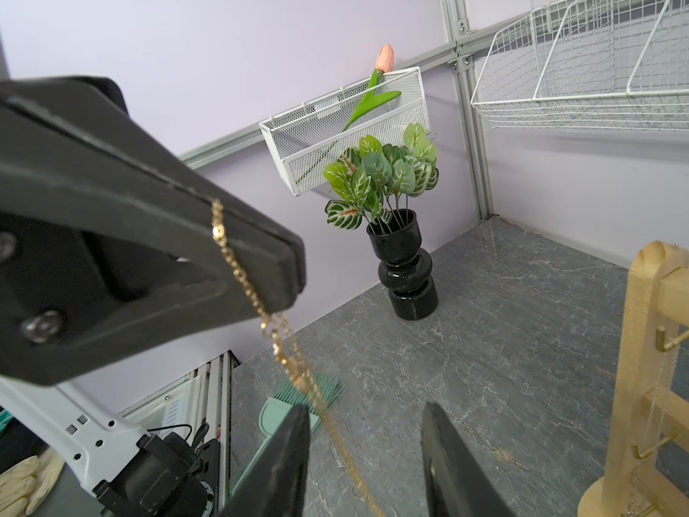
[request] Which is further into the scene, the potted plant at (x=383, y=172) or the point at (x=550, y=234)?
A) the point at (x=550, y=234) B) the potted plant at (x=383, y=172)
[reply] A
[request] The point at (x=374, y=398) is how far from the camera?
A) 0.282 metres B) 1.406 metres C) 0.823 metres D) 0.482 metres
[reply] D
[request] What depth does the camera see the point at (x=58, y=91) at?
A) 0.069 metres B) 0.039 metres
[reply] A
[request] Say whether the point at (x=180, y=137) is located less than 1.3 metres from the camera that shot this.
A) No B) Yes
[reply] B
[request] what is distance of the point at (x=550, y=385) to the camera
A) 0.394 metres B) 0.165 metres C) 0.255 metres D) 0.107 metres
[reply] A
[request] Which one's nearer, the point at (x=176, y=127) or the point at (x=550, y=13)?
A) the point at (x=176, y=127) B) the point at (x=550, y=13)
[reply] B
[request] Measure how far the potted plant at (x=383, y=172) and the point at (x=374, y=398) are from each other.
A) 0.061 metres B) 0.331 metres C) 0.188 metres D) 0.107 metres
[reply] B
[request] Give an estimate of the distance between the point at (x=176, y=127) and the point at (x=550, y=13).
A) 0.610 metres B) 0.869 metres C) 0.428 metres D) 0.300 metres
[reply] A
